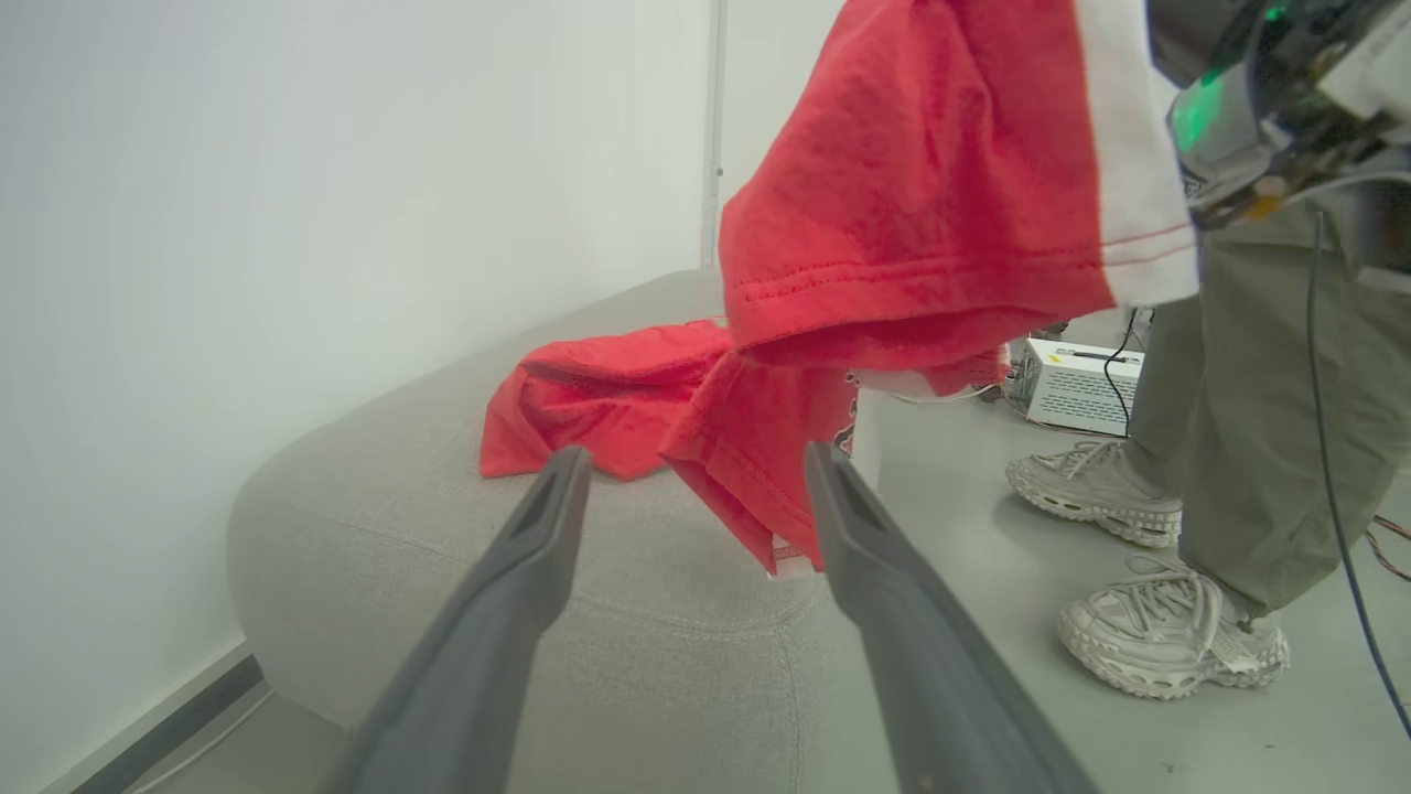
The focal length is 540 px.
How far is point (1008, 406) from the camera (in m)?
1.459
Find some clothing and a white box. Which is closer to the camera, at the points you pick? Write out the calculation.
Clothing: pixel (1221, 442), depth ≈ 59.1 cm
White box: pixel (1061, 389), depth ≈ 127.7 cm
Depths: 59.1 < 127.7
Closer: clothing
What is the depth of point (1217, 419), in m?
0.589
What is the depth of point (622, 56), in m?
1.107
